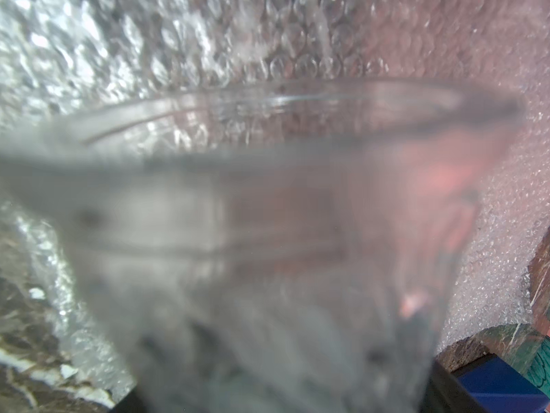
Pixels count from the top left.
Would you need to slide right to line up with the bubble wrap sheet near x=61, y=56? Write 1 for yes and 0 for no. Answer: 0
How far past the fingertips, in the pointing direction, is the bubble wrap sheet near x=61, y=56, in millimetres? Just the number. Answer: 18
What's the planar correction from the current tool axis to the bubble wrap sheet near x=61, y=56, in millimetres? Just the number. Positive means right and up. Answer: (-70, 96)
